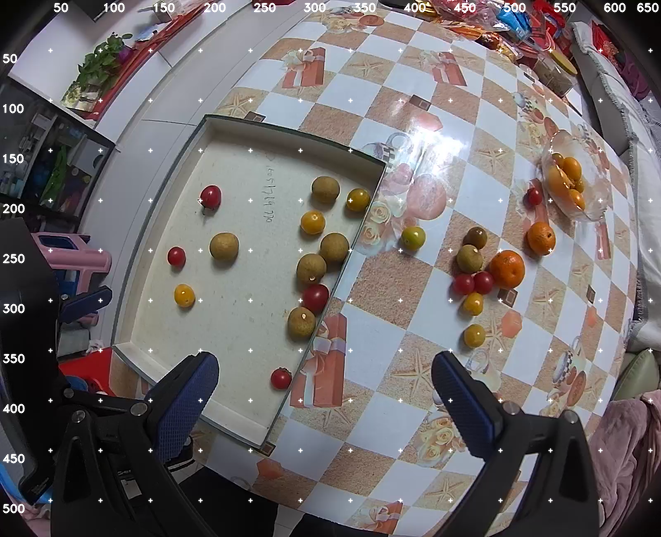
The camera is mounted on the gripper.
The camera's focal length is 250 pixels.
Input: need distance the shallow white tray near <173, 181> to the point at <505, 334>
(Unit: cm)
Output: 39.4 cm
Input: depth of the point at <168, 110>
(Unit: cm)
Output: 91.2 cm
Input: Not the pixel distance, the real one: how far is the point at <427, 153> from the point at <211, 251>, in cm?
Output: 24.5 cm
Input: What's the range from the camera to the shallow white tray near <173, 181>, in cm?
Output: 22.8 cm
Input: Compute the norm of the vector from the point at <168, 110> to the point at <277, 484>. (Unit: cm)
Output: 152.1 cm
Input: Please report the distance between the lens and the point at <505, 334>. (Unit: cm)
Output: 21.7 cm
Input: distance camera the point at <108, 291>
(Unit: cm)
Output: 16.2 cm
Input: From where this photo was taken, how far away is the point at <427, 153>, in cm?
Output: 23.5 cm
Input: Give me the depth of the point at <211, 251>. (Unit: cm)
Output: 22.0 cm
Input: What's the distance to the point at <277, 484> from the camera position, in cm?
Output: 22.5 cm
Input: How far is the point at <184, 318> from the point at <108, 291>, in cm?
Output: 9.1 cm
